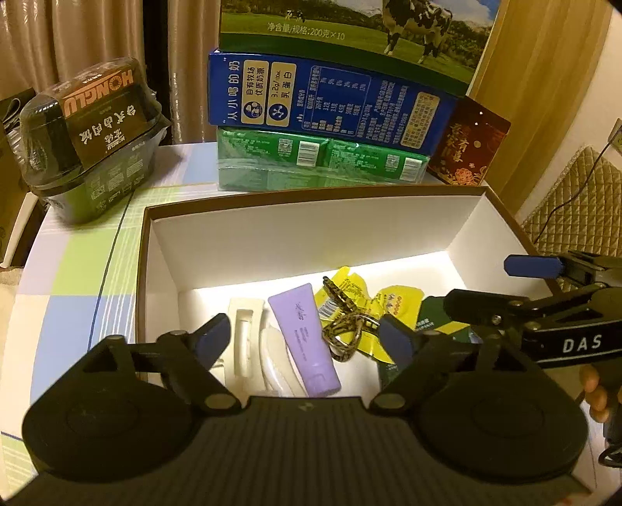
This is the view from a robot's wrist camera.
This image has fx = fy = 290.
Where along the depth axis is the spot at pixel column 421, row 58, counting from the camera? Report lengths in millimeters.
about 234 millimetres
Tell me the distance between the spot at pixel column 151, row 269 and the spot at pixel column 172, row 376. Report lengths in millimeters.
about 136 millimetres
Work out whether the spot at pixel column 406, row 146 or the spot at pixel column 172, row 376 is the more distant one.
the spot at pixel column 406, row 146
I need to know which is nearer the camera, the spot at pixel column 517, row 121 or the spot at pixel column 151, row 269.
the spot at pixel column 151, row 269
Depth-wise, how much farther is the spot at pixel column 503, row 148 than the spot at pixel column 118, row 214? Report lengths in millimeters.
about 268 millimetres
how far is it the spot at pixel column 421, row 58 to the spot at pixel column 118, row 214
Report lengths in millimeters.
about 406 millimetres
